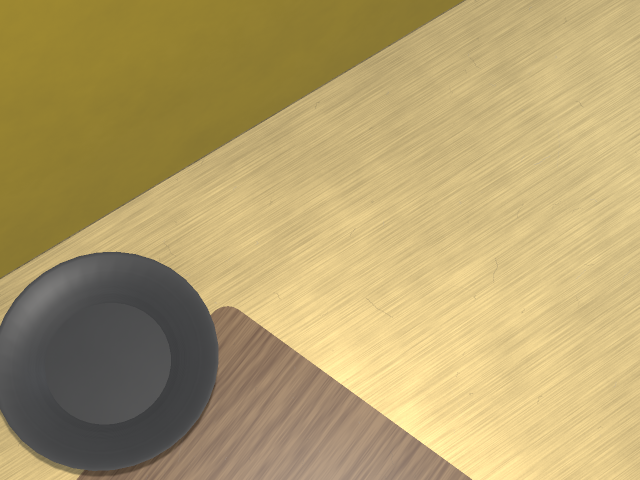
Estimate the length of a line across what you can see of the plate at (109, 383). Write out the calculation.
Real size ≈ 15.7 cm
Endpoints: (109, 252), (109, 469)
Size in pixels = 469 - 252 = 217 px
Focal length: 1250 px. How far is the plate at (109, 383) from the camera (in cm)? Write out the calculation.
Distance from the camera = focal length × real size / size in pixels = 1250 × 15.7 / 217 = 90.4 cm
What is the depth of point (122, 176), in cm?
138.7
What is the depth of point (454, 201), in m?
0.946
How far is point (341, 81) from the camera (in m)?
0.982
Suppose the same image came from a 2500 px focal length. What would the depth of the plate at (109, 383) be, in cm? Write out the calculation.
Distance from the camera = focal length × real size / size in pixels = 2500 × 15.7 / 217 = 180.9 cm
